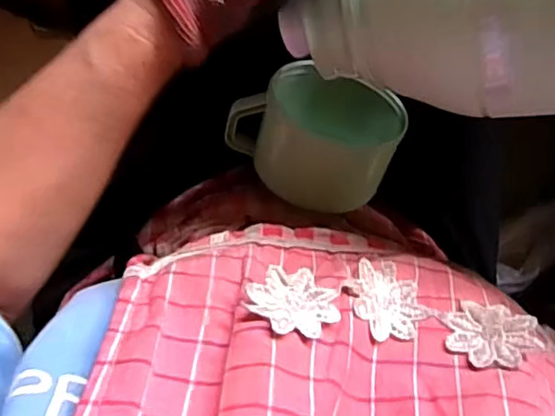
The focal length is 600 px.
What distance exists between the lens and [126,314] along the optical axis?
254 millimetres

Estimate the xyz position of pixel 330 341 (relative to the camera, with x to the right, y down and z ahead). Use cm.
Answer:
(2.2, 5.4, 25.6)

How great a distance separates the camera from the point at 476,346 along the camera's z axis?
0.27 metres

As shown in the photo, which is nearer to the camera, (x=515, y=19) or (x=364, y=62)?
(x=515, y=19)

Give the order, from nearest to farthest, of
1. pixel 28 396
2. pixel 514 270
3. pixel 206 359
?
pixel 28 396 → pixel 206 359 → pixel 514 270

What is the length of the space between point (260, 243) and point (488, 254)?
233 mm

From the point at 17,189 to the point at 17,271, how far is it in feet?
0.16

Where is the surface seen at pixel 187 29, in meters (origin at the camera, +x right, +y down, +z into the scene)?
(-0.043, -0.085, 0.280)

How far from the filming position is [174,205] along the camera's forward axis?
1.318 feet

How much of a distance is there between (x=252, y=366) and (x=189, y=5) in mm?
163

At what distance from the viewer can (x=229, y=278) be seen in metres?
0.28

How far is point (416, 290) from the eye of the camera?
0.29 meters

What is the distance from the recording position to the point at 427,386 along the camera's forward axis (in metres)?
0.26

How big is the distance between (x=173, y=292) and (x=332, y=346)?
0.07 meters

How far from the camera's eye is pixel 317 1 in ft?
0.99

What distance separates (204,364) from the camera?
24.0 centimetres

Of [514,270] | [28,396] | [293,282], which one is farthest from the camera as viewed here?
[514,270]

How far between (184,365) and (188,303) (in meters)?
0.03

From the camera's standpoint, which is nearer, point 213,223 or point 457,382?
point 457,382

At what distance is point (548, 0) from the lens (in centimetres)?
22.9

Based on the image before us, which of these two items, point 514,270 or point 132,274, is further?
point 514,270

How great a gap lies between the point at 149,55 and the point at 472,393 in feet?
0.68

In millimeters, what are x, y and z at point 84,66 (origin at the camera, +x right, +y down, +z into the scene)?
(-91, -68, 285)
